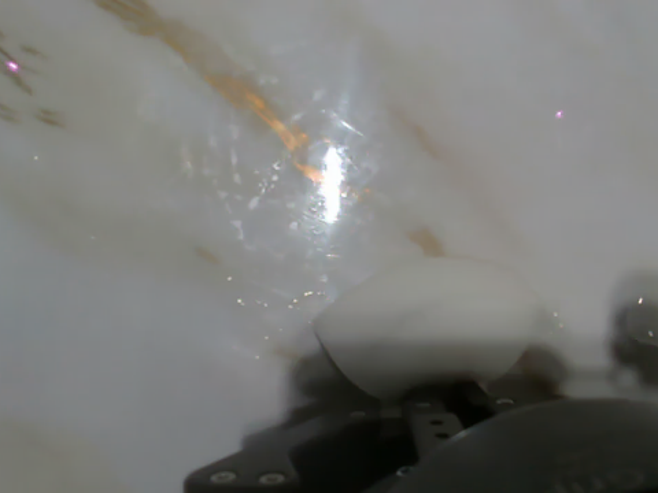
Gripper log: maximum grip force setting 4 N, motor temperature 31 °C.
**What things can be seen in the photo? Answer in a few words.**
Smooth white object, dark gripper, glossy surface

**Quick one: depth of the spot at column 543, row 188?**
roughly 218 millimeters

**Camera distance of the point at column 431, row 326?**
roughly 193 millimeters

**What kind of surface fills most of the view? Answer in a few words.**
Glossy, pale marble-look surface

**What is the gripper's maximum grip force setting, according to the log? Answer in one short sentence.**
The maximum grip force setting is 4 N.

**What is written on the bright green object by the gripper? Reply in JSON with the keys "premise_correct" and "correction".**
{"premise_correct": false, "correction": "The object by the gripper is white, not bright green, and no writing can be seen on it."}

